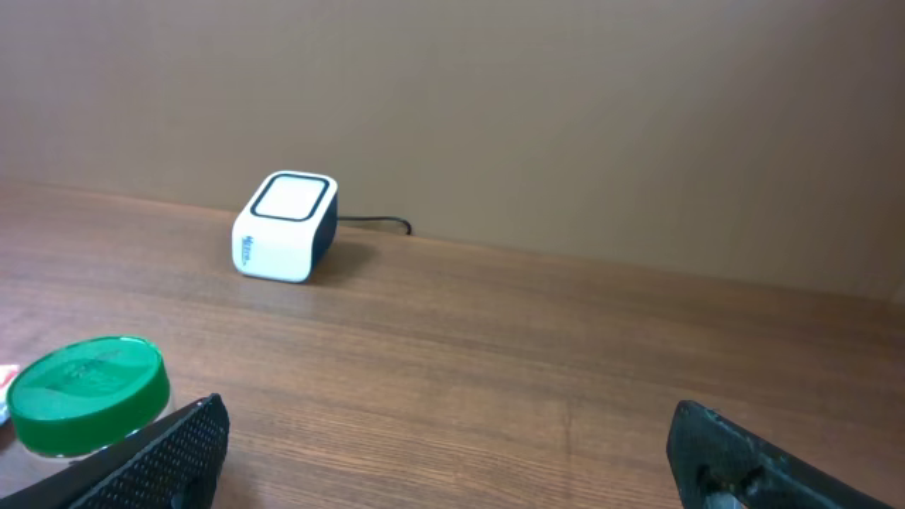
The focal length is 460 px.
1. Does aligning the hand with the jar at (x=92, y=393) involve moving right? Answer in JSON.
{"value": false}
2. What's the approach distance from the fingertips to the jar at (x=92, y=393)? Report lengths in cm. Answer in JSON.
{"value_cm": 10.1}
